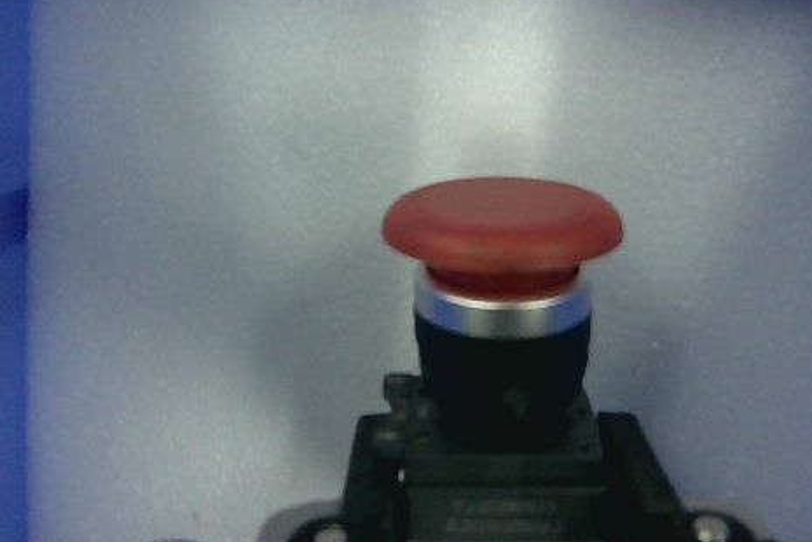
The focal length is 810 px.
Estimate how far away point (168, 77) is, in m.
0.153
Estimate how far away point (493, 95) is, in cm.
15.6
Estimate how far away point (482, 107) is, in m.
0.156
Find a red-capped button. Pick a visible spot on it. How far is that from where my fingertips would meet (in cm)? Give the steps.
Where the fingertips would meet: at (496, 464), depth ≈ 16.0 cm
Red-capped button: at (493, 236), depth ≈ 13.1 cm
Ahead = object depth − fingertip depth = 13.1 − 16.0 = -2.9 cm
Right of the fingertips ≈ -0.3 cm
Down from the fingertips ≈ -4.7 cm
Total distance = √(ahead² + right² + down²) = √((-2.9)² + (-0.3)² + (-4.7)²) = 5.5 cm
